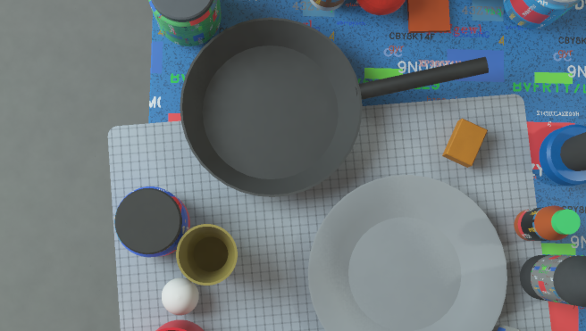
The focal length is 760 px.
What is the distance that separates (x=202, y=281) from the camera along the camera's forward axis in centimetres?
93.6

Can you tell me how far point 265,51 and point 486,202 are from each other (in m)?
0.37

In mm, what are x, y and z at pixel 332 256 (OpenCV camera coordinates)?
(53, 122, 1021)

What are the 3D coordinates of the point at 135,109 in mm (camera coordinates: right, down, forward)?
(-396, -141, 1909)

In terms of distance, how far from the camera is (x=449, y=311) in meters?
1.03

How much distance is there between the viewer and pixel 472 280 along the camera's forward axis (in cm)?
103.1

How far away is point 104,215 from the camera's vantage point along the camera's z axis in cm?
187.6

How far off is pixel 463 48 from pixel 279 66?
25.9cm

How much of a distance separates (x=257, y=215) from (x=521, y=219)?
35.2 centimetres

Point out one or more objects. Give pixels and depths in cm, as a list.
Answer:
- plate (407,275): 103.1 cm
- block (464,143): 103.3 cm
- pan (282,104): 104.8 cm

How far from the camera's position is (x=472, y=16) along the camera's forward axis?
1.08 meters

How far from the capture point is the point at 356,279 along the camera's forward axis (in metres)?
1.03

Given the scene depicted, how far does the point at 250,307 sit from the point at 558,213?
0.41 m

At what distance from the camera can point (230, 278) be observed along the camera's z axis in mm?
1022

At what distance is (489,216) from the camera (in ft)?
3.44
